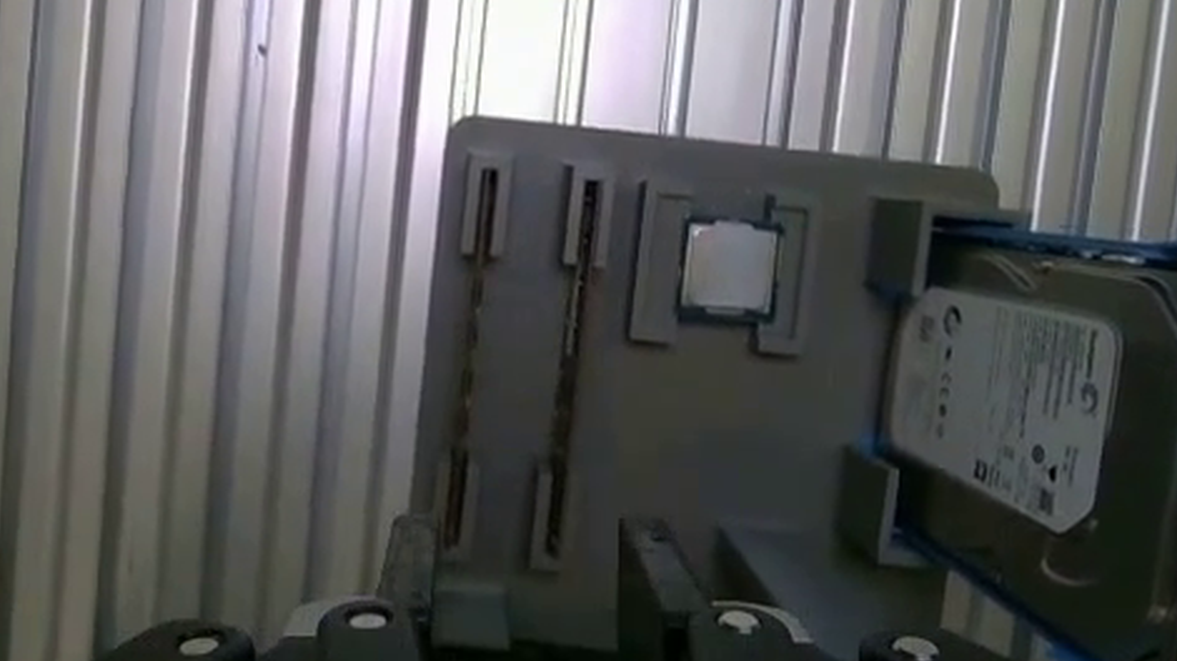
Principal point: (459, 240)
Estimate where the hard drive is relative to the camera in 3D, returning x, y, z in cm with axes x right, y up, z backward.
(16.2, -6.3, -25.9)

From the gripper camera's point of view, where exactly is the square silver processor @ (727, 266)? Please answer with x, y, z in cm using the axes x right, y up, z backward.
(9.5, -1.0, -35.3)

